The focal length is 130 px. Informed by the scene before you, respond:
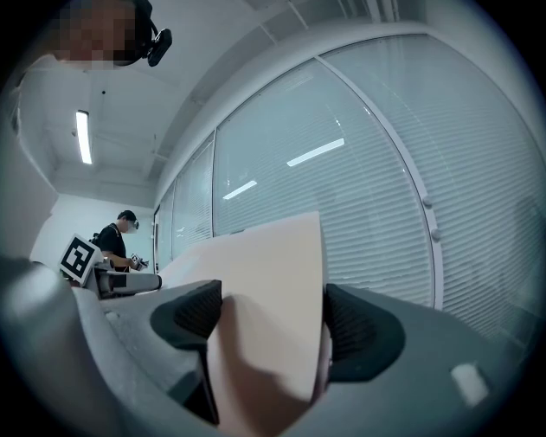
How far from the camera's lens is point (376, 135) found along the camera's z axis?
38.0cm

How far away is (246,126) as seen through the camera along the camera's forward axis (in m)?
0.85

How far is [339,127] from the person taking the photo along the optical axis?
47.0 centimetres

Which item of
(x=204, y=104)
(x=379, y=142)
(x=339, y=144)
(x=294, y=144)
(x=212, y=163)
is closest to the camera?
(x=379, y=142)

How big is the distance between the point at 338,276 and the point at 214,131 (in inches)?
62.84

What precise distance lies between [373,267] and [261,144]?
81.9cm

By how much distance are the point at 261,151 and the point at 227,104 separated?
1054 millimetres

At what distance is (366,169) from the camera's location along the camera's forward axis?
0.40 m

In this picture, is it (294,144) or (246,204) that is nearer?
(294,144)

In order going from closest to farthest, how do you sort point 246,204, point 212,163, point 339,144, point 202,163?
point 339,144
point 246,204
point 212,163
point 202,163

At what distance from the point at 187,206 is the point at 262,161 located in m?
1.04

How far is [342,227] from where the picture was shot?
1.432 feet

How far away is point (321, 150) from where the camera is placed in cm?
51.2

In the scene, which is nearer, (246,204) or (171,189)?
(246,204)

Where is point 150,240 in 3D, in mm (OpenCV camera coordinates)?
(-3248, 599, 2705)

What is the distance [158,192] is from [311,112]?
3.73 m

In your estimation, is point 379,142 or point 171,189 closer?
point 379,142

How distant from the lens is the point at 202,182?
109.9 cm

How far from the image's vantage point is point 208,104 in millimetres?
1571

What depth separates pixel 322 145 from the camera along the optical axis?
0.51 meters

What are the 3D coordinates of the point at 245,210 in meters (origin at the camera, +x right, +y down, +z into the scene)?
(-0.155, -0.044, 0.723)

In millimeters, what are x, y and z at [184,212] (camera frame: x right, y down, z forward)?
(-968, -67, 1276)

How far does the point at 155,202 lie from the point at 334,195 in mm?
4199
